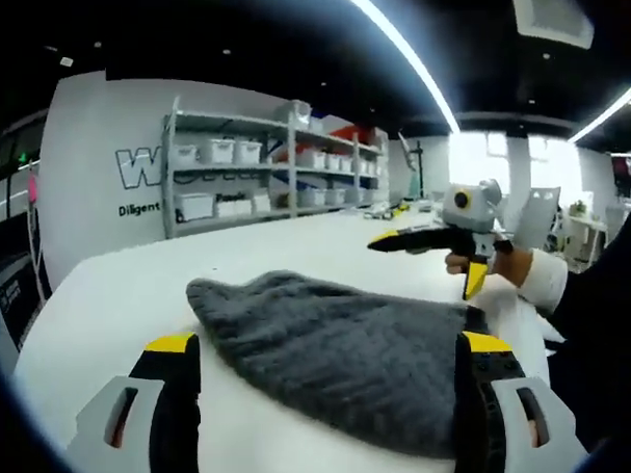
* **the folded grey towel at pixel [342, 349] observed depth:** 175 mm
* **pixel [365, 265] distance to camera:** 465 mm
* **pixel [437, 387] z-depth:** 115 mm
* **range to pixel [139, 267]:** 474 mm
* **sensor-to-pixel [248, 127] distance:** 2479 mm
* **pixel [413, 340] distance from lens:** 178 mm
